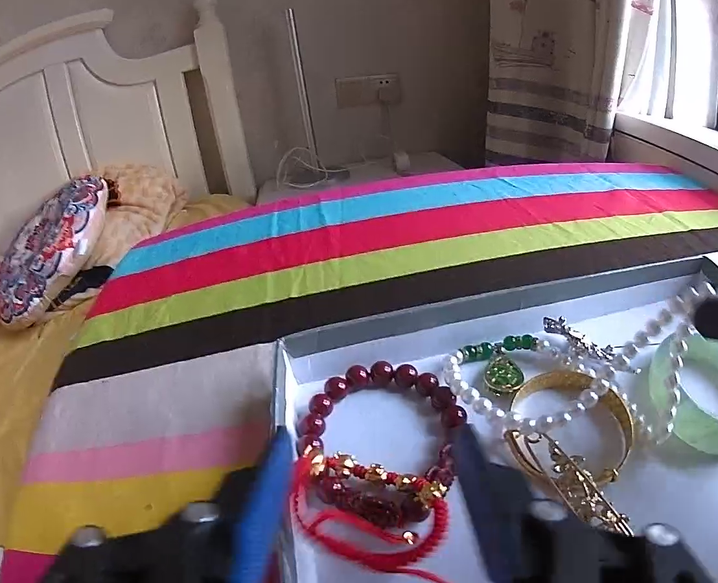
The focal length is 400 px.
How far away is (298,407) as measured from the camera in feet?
0.60

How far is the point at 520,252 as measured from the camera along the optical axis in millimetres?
297

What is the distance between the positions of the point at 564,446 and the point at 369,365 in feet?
0.34

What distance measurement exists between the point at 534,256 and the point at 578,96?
63.1 cm

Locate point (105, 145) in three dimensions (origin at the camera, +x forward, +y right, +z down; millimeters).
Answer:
(888, -689, -420)

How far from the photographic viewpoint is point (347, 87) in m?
0.99

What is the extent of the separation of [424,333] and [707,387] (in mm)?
169

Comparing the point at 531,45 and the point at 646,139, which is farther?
the point at 531,45

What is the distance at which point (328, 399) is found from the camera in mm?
183

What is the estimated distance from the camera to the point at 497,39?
0.76 metres

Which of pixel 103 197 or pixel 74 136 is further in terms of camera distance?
pixel 74 136

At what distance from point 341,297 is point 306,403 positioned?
0.10 m

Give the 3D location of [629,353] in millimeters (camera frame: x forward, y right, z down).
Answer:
(183, 149, 30)

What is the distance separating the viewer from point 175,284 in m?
0.33

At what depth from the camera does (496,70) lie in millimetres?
803

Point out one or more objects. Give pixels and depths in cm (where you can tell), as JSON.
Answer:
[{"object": "green bangle", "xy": [713, 411]}, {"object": "pearl necklace", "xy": [564, 414]}, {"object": "white tray", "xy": [571, 300], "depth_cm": 20.7}, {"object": "red bead bracelet", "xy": [383, 423]}, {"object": "gold bangle", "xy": [626, 423]}]

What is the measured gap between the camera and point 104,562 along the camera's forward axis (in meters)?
0.05

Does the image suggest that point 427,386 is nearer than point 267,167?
Yes
